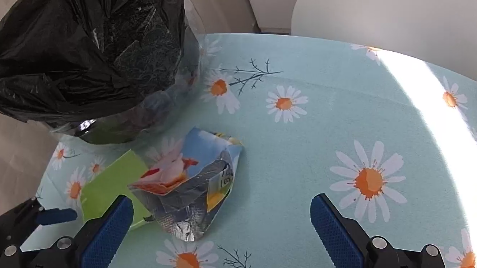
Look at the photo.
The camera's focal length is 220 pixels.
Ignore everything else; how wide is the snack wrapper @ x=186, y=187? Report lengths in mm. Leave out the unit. 88
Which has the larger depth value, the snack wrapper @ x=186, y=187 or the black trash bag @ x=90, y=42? snack wrapper
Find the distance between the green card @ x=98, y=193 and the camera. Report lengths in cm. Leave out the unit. 18.9
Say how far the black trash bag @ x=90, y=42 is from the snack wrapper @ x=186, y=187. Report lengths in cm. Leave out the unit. 11.8
